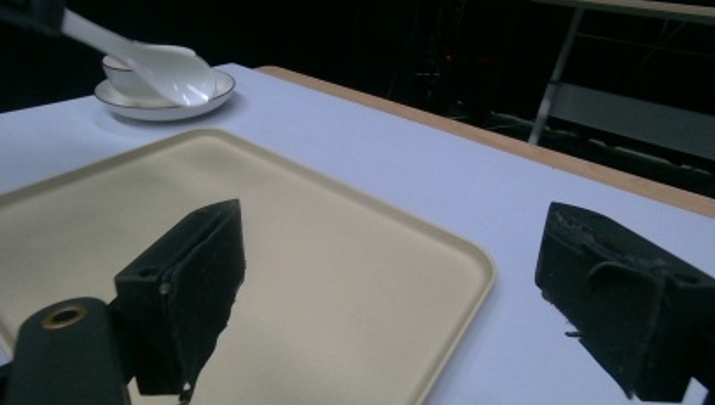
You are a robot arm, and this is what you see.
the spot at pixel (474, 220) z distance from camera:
360 mm
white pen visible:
no
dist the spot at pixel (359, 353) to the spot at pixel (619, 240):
192 mm
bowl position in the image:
(124, 82)
